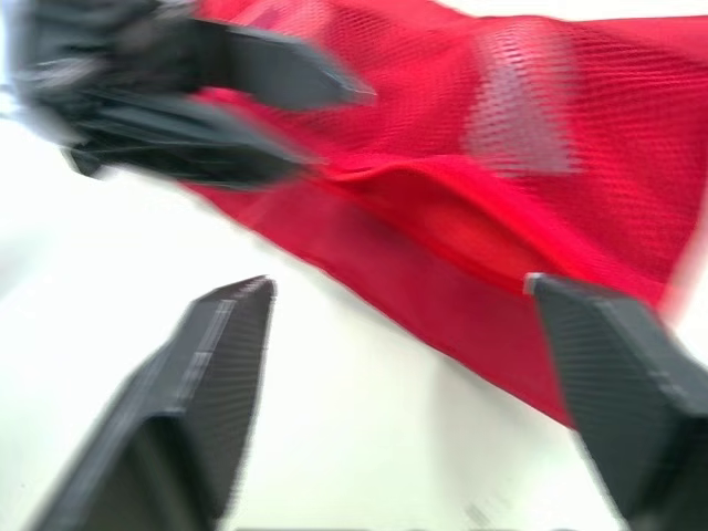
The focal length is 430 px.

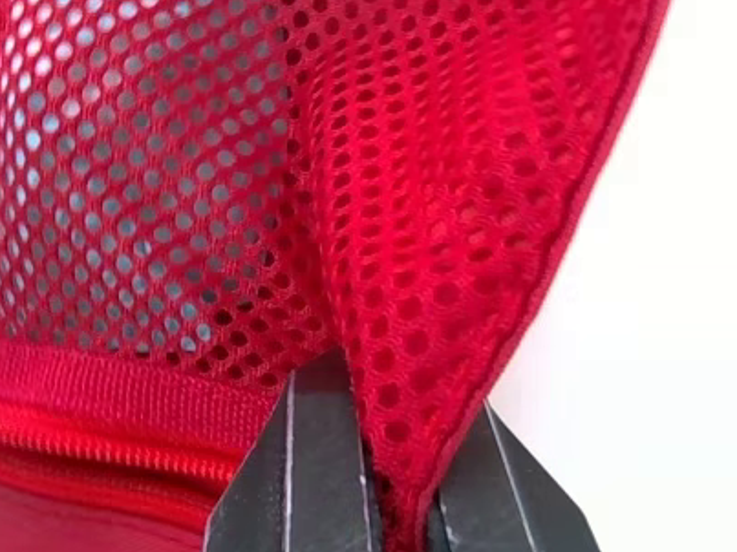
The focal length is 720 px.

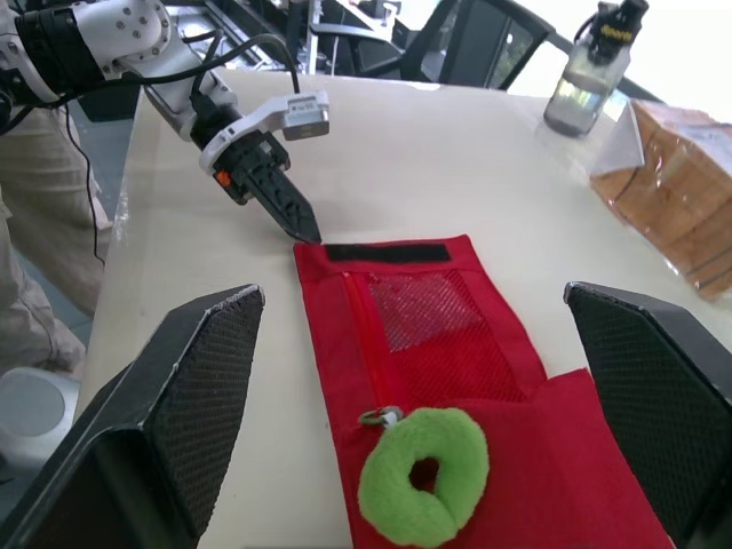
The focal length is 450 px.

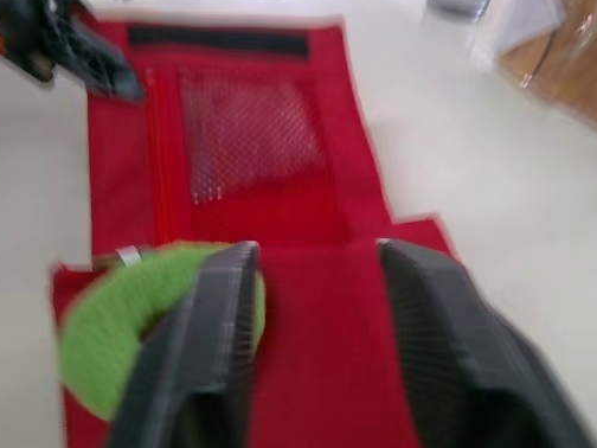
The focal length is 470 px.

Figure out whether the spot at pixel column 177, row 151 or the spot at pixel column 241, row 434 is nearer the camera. The spot at pixel column 241, row 434.
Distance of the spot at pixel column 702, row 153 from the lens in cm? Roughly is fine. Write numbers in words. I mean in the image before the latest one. Forty-nine centimetres.
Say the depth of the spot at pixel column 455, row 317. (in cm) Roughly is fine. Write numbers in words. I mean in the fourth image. Seven centimetres.
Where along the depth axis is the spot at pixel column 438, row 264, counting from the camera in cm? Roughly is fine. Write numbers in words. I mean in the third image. Forty-three centimetres.
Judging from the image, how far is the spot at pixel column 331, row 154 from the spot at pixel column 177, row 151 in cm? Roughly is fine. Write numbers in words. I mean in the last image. Ten centimetres.
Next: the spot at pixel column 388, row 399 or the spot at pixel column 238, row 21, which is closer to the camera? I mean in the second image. The spot at pixel column 388, row 399.
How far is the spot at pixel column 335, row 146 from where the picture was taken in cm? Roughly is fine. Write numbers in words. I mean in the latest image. Thirty-two centimetres.
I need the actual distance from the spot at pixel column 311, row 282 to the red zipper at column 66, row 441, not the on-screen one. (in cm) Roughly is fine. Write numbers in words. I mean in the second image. Four centimetres.
